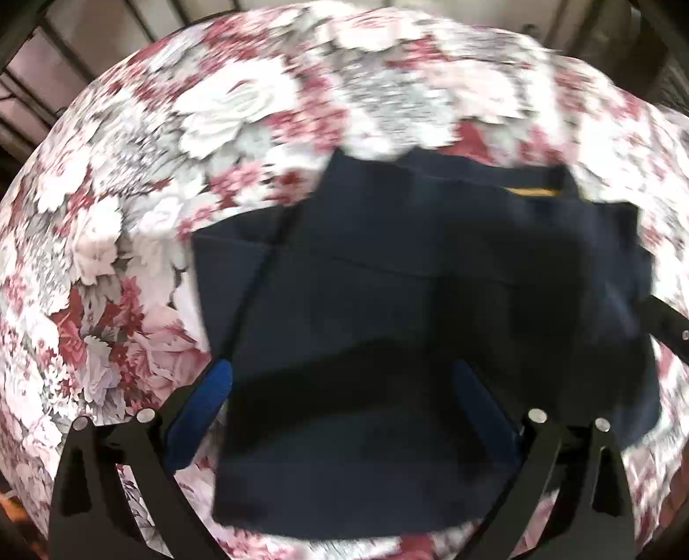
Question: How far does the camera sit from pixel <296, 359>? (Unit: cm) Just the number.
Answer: 12.7

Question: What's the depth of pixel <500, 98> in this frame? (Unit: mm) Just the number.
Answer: 150

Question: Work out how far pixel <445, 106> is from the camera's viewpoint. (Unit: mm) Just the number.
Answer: 155

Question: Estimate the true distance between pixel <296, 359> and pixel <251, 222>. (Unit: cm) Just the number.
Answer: 7.6

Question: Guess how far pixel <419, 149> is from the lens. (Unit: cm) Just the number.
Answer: 14.5

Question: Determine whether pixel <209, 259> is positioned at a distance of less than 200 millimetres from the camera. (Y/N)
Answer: Y

